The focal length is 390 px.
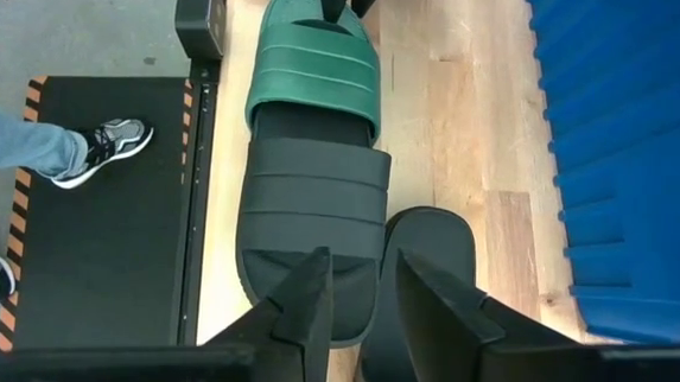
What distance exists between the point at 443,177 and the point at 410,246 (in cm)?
8.2

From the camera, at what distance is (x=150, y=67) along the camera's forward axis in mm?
1170

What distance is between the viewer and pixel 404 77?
35.2 cm

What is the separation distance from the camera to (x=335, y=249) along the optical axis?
8.93 inches

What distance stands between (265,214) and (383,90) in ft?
0.588

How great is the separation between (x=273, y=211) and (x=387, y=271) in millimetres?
106

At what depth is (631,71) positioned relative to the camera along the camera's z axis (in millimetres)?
265

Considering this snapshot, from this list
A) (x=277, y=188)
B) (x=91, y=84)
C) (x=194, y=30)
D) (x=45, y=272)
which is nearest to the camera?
(x=277, y=188)

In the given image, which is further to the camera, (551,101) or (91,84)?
(91,84)

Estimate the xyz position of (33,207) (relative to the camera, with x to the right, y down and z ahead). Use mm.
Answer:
(-830, 44, 1031)

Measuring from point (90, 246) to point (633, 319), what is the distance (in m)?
1.154

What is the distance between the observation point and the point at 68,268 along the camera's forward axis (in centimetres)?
100.1

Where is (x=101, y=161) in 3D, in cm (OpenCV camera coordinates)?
(-66.3, -8.1, 106.4)

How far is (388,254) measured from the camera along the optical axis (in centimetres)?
28.4

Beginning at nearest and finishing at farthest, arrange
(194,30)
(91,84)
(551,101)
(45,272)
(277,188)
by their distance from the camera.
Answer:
(277,188) < (194,30) < (551,101) < (45,272) < (91,84)

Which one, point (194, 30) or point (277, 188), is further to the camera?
point (194, 30)

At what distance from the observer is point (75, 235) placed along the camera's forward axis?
40.29 inches

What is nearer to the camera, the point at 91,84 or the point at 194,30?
the point at 194,30

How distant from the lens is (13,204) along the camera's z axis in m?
1.031

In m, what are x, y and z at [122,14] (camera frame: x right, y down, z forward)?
(-0.678, -0.550, 1.199)

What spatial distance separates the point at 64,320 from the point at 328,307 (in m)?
1.167

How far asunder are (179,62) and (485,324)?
130.2cm

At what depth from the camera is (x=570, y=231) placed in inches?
13.01
